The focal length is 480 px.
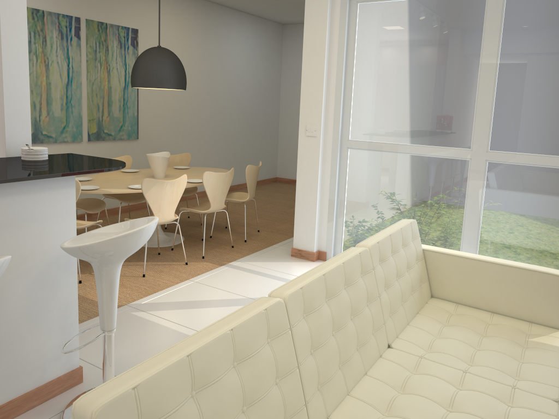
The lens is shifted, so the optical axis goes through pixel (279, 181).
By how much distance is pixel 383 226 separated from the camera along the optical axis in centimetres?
473

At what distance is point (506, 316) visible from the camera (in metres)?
2.78

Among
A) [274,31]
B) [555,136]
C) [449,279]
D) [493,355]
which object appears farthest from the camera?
[274,31]

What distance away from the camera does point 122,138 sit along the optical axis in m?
6.60

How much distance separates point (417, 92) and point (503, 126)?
80 centimetres

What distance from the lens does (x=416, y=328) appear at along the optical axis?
2.56 metres

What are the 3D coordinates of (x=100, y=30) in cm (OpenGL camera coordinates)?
(-226, 190, -611)

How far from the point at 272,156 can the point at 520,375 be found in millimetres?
7947

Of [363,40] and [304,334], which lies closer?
[304,334]

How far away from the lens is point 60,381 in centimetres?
258

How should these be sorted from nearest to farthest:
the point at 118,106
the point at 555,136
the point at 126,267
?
1. the point at 555,136
2. the point at 126,267
3. the point at 118,106

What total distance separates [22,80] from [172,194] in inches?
73.3

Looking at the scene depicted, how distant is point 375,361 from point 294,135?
7.83 metres

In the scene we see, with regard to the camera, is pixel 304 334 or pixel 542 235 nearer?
pixel 304 334

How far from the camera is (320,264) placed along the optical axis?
2060mm

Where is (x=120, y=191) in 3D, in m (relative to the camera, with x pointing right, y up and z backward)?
(-1.49, -0.10, -4.52)

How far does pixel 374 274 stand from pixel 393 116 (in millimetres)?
2537

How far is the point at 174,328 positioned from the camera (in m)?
3.40

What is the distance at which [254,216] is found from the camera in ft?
22.7

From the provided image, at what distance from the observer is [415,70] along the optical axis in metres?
4.41

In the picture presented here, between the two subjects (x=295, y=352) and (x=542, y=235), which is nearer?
(x=295, y=352)

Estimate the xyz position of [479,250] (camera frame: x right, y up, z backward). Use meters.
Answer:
(1.77, -0.61, -4.28)

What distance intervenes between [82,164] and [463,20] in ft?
10.8
